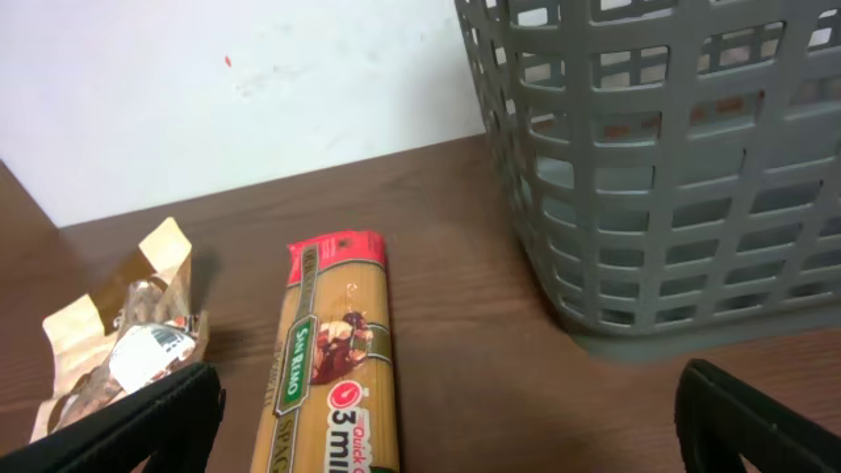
How far sideways must you move the gripper to be aligned with the long spaghetti packet at (x=335, y=354), in centimetres? Use a full sentence. -> For the fingers to line up with the long spaghetti packet at (x=335, y=354), the hand should shift 5.6 cm to the left.
How far does the arm still need to advance before the fingertips are even with the long spaghetti packet at (x=335, y=354), in centimetres? Use a full sentence. -> Along where the gripper points, the separation between its tips and the long spaghetti packet at (x=335, y=354) is 14.3 cm.
